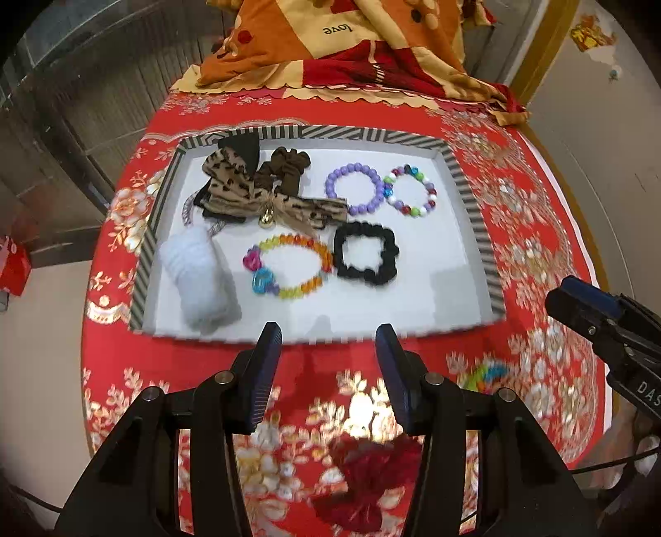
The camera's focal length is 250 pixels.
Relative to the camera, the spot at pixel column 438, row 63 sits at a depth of 339 millimeters.
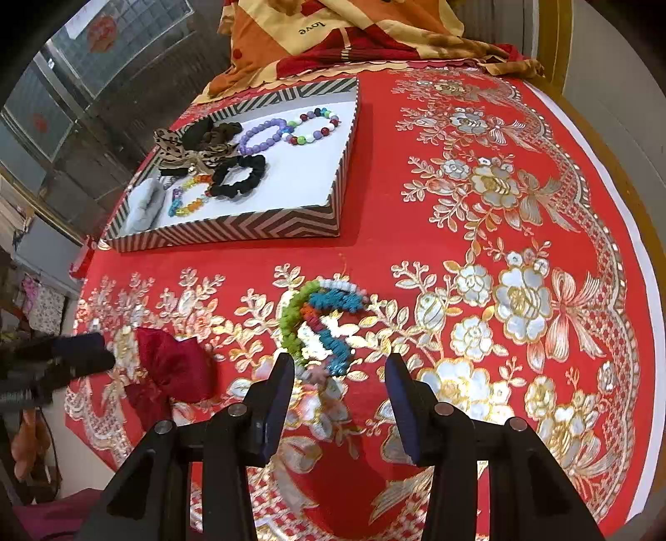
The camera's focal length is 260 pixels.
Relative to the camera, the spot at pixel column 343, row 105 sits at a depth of 259 millimeters.
